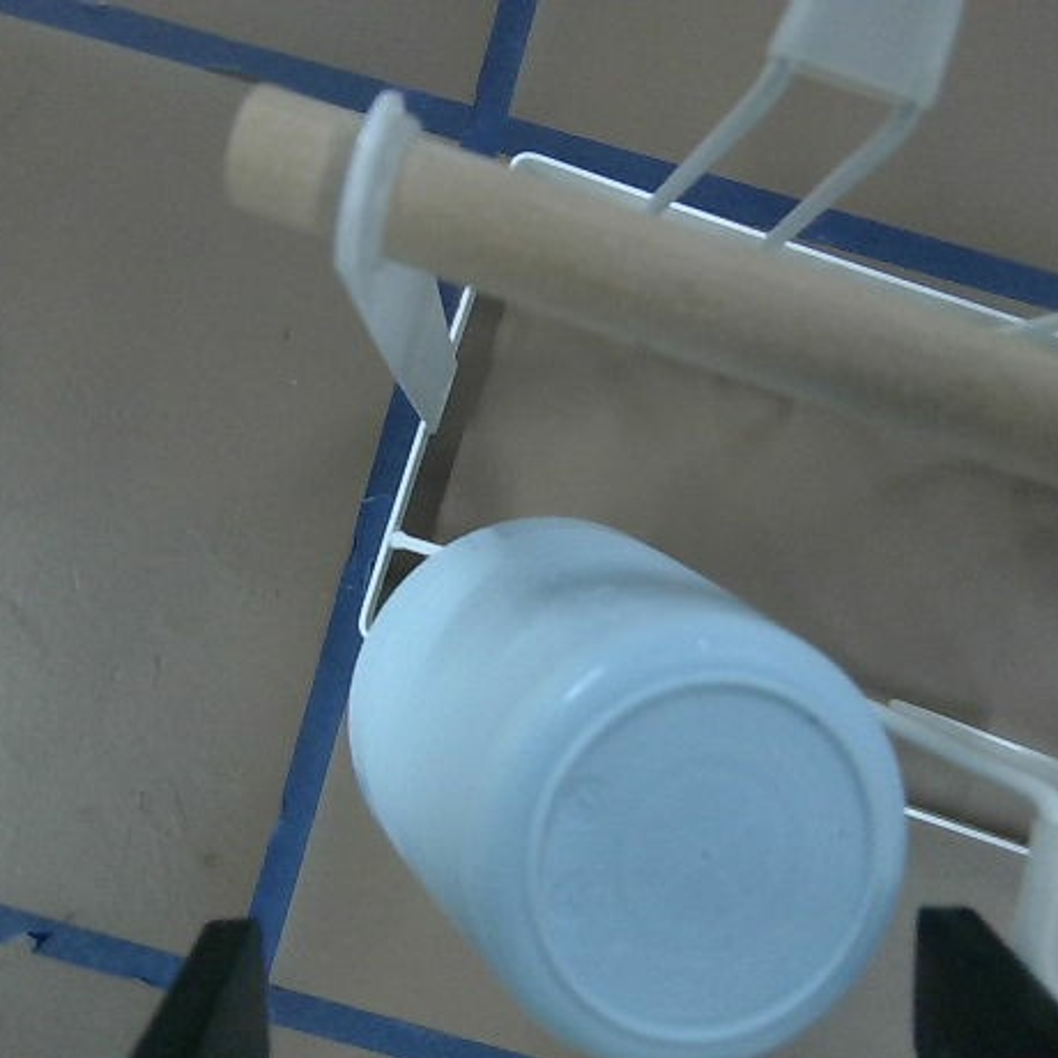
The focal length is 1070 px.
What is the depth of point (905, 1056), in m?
0.28
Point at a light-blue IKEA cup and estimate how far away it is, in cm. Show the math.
Pixel: (629, 780)
Opposite edges: (471, 939), (780, 630)
Size in pixels = √((780 − 471)² + (939 − 630)²) = 437 px
Physical size ≈ 5.3 cm
Depth = focal length × physical size / size in pixels = 1070 × 5.3 / 437 = 13.0 cm
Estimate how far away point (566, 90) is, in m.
0.28
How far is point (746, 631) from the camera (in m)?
0.13
